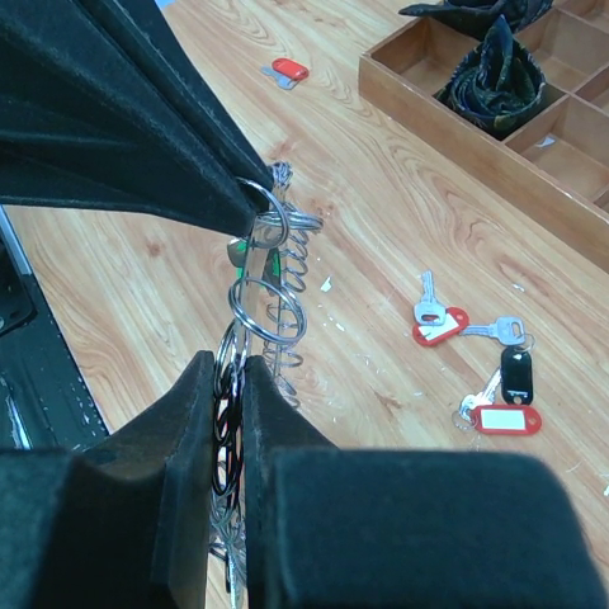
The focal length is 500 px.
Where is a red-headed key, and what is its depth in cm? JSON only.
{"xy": [426, 335], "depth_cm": 39.7}
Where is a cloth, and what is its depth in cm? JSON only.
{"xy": [497, 85], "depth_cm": 42.6}
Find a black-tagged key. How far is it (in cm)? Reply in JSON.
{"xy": [517, 362], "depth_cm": 38.0}
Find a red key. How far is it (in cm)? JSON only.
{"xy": [286, 66], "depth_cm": 57.1}
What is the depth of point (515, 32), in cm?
47.1
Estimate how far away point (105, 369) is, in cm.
43.9
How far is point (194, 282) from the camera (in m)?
0.46
